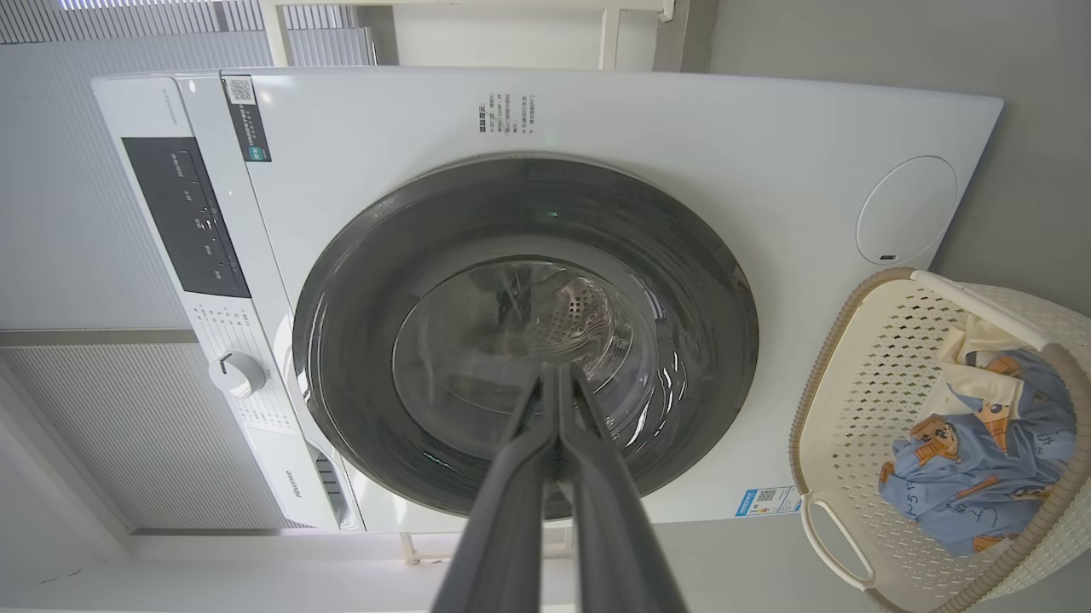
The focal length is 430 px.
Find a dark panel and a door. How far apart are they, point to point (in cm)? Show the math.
Dark panel: pixel (184, 218), depth: about 37.8 cm
Door: pixel (357, 282), depth: about 36.2 cm
Offset across the image: about 18.0 cm
Depth offset = 37.8 - 36.2 = 1.6 cm
Straight-line distance = sqrt(offset across the image^2 + depth offset^2) = sqrt(18.0^2 + 1.6^2) = 18.1 cm
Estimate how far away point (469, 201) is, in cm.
32.5
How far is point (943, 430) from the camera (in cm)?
38.2
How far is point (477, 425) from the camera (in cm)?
54.1
